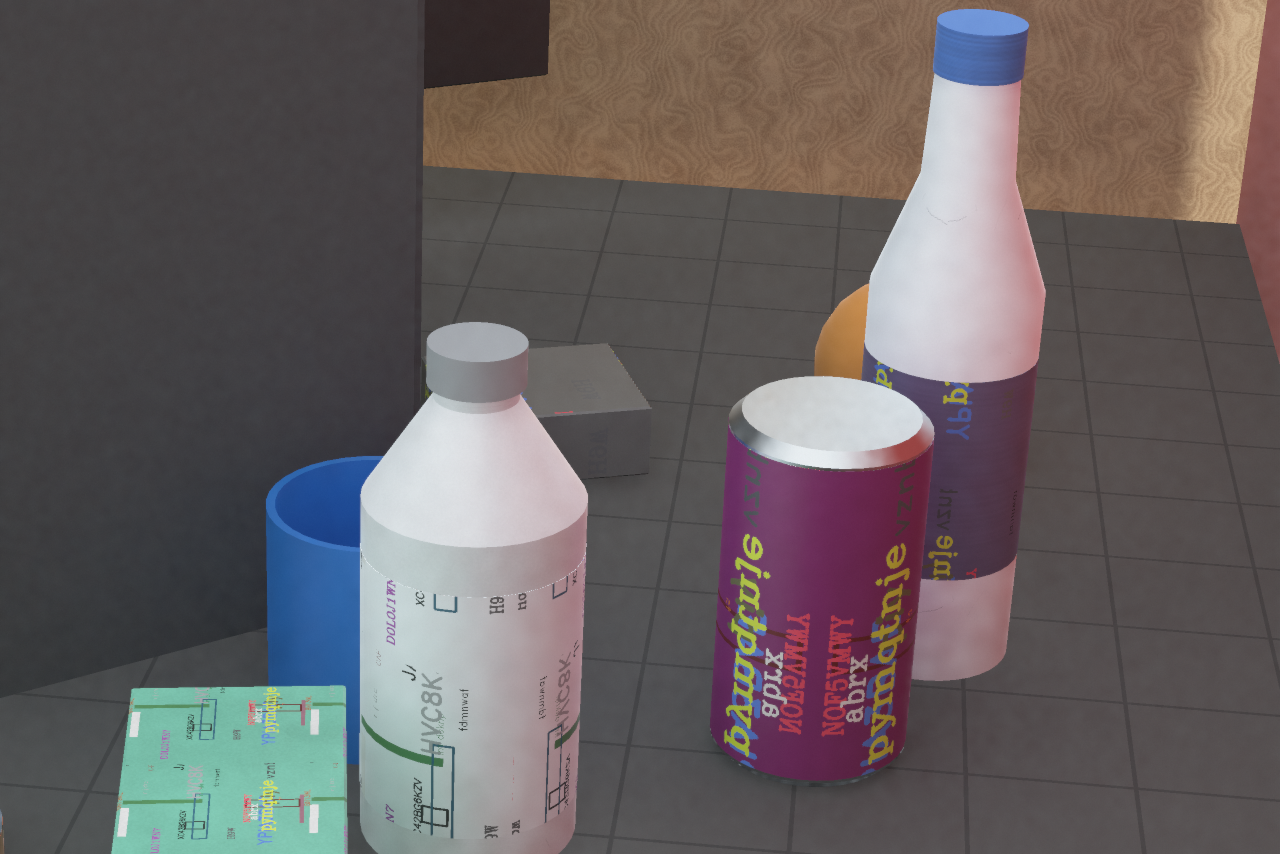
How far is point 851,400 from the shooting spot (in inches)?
35.94

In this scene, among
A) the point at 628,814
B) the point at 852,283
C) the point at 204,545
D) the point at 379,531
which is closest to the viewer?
the point at 379,531

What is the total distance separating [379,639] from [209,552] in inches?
6.03

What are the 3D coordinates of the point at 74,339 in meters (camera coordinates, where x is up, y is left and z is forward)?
(0.029, 0.185, 0.922)

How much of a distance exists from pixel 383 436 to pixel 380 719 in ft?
0.559

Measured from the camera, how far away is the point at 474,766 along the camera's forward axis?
2.800ft

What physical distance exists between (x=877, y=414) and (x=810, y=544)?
0.050 m

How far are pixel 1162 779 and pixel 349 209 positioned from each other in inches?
13.17

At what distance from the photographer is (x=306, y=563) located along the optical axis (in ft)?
2.966

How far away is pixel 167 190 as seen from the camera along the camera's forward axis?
92.1 centimetres

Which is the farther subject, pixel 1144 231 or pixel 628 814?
pixel 1144 231

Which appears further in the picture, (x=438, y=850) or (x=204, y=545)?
(x=204, y=545)

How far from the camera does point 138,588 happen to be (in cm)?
97.3

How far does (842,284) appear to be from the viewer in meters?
1.334

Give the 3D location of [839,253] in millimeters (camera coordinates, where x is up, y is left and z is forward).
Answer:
(84, -97, 1371)

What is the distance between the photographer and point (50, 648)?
0.962 m

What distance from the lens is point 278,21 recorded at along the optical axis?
920mm

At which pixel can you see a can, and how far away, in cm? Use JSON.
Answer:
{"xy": [819, 579], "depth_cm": 89.2}
